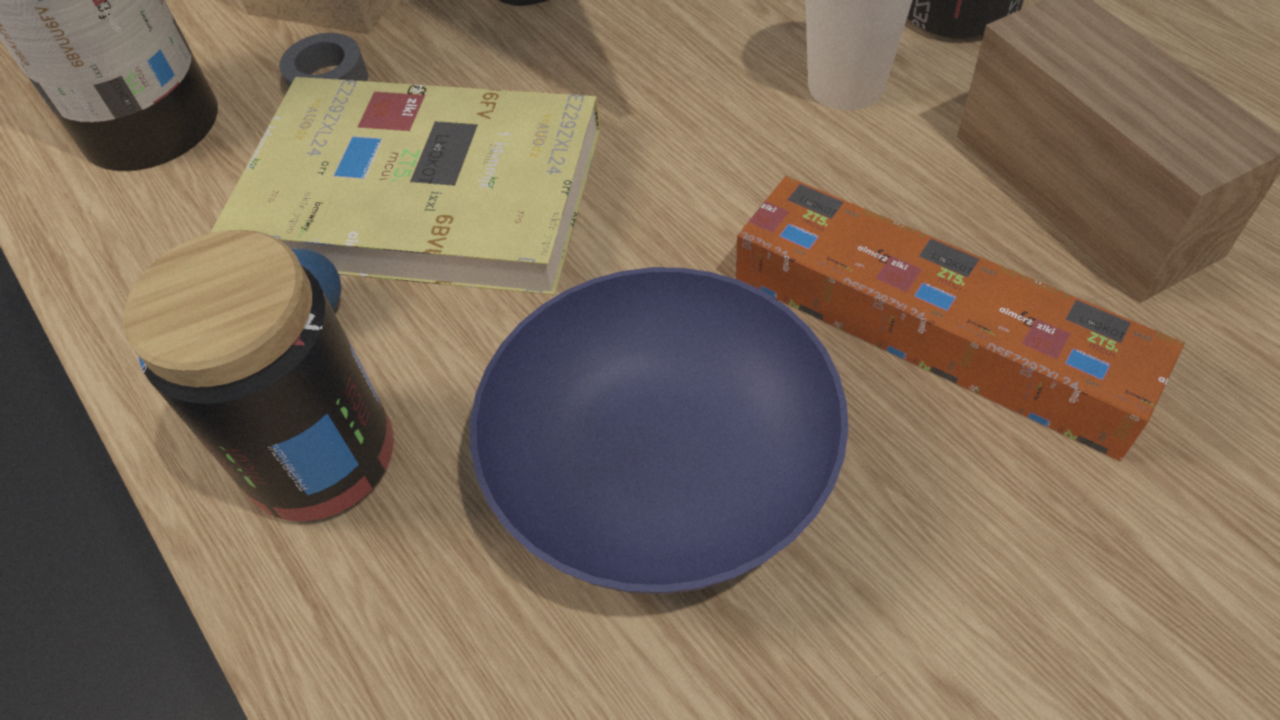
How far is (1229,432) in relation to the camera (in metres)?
0.46

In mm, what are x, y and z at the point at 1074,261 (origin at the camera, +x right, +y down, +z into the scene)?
(229, -52, 520)

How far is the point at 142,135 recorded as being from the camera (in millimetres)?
588

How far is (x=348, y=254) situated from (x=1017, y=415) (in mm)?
353

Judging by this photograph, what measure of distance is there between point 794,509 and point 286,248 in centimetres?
23.5

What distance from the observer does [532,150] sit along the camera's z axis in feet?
1.82

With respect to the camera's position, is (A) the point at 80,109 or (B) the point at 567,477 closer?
(B) the point at 567,477

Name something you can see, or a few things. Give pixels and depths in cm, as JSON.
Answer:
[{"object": "box", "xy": [959, 315], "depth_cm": 46.0}, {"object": "block", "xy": [1116, 142], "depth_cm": 47.0}]

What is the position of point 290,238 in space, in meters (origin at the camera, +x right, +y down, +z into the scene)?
(-0.187, -0.065, 0.530)

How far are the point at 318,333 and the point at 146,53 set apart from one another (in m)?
0.28

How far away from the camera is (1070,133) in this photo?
1.621 ft

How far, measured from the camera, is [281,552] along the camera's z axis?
45.4 cm

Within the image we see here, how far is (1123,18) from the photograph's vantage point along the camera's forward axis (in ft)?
2.06

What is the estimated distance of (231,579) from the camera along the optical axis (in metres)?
0.45

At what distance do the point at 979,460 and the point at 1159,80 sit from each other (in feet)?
0.68

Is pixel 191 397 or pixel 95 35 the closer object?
pixel 191 397

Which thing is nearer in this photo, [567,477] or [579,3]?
[567,477]

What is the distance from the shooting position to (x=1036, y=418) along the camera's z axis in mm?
465
